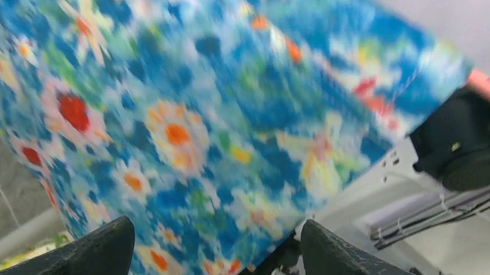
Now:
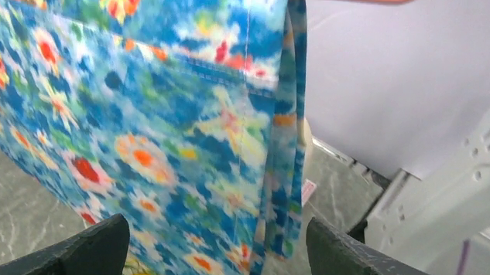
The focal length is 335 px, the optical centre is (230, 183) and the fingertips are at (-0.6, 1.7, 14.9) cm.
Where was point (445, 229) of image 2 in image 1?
[348, 212]
